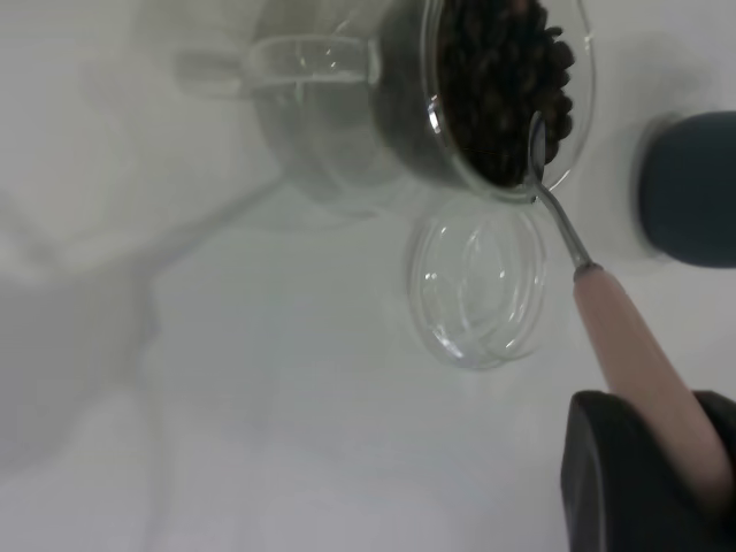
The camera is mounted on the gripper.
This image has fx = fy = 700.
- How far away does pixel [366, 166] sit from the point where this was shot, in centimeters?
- Estimated at 30.1 centimeters.
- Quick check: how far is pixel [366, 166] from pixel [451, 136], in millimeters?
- That's roughly 87 millimeters.
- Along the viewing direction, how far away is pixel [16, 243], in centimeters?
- I'd say 21.9 centimeters.
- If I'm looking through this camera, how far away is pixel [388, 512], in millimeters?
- Around 328 millimeters.
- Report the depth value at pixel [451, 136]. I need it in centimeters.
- It's about 21.8 centimeters away.
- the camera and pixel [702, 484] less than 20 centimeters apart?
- Yes.
